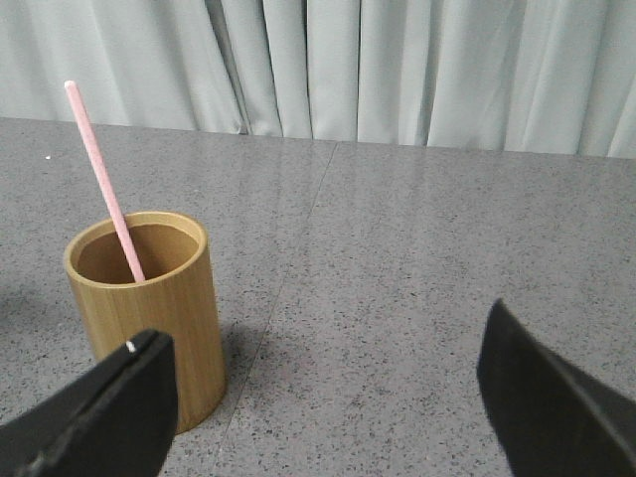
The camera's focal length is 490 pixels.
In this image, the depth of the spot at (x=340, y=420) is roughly 341 millimetres.
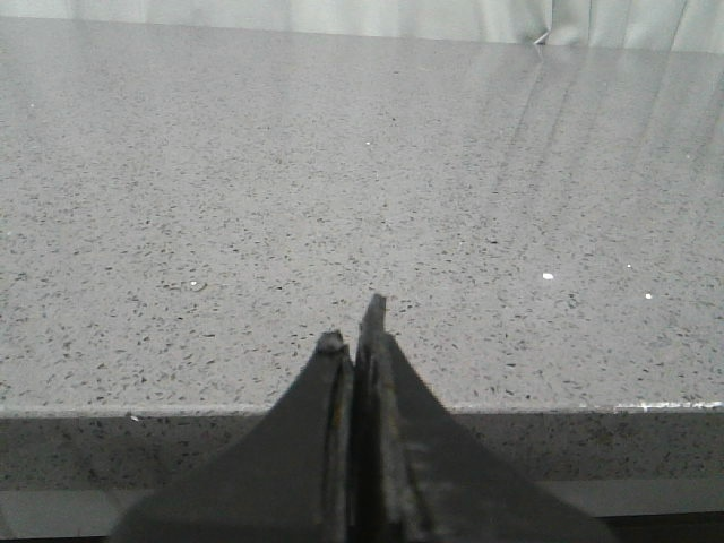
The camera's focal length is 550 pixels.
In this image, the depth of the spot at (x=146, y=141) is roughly 374 millimetres.
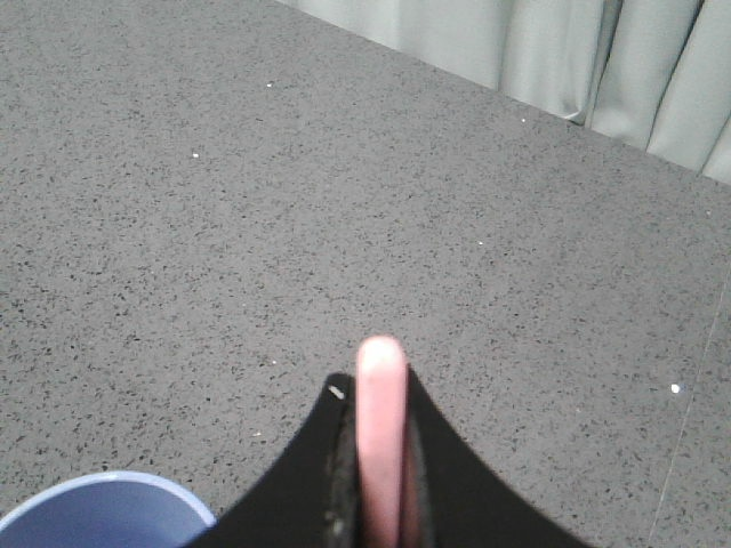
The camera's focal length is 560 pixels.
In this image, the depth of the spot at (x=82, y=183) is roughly 411 millimetres.
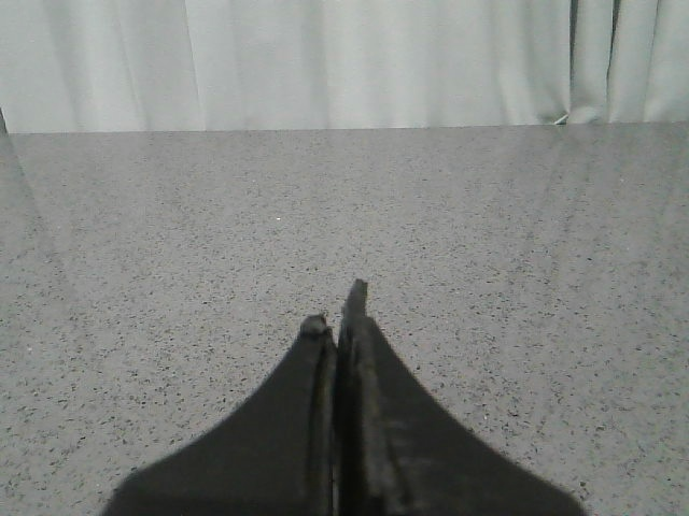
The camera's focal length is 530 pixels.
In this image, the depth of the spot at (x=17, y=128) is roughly 792 millimetres.
